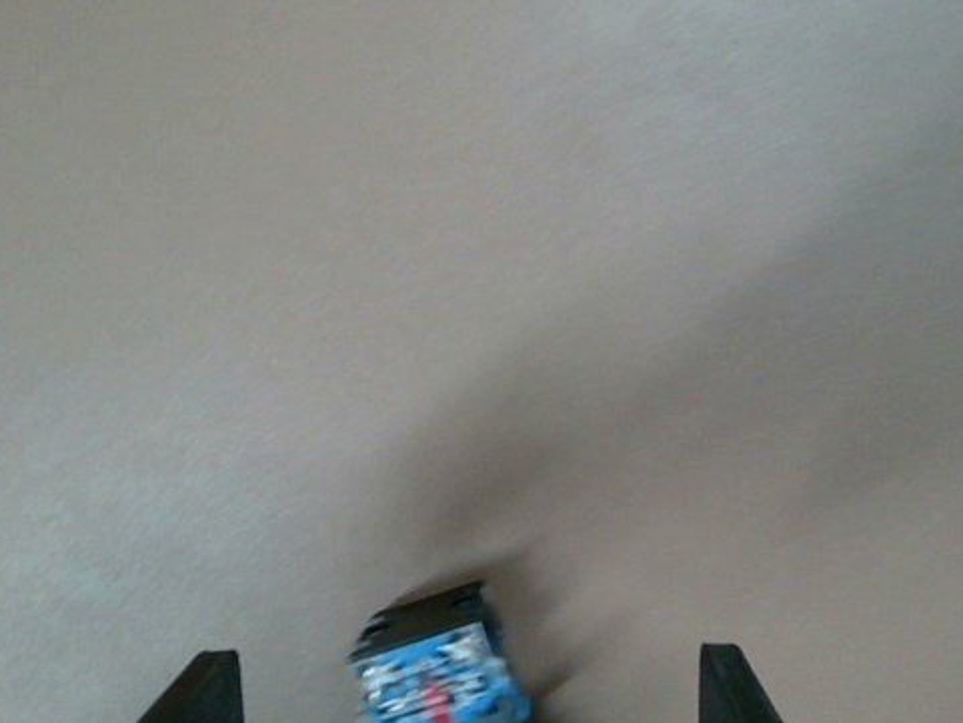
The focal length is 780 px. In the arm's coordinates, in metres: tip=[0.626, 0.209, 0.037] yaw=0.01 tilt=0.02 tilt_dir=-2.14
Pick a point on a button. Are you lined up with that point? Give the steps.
Button: at (445, 693)
Going straight down, the gripper lands at: (485, 607)
Offset right in the picture ≈ -0.009 m
Offset up in the picture ≈ -0.017 m
Picture right, in the arm's axes = (cos(yaw), sin(yaw)) = (cos(0.01), sin(0.01)) = (1.000, 0.010)
Picture up, in the arm's axes = (-sin(yaw), cos(yaw)) = (-0.010, 1.000)
Move = offset right * picture right + offset up * picture up = -0.009 * (1.000, 0.010) + (-0.017) * (-0.010, 1.000) = (-0.009, -0.017) m
New position = tip + move = (0.626, 0.209) + (-0.009, -0.017) = (0.617, 0.192) m
Length of the move = sqrt((-0.009)^2 + (-0.017)^2) = 0.019 m
Lined up (within 0.02 m)? 0.019 < 0.02, so yes
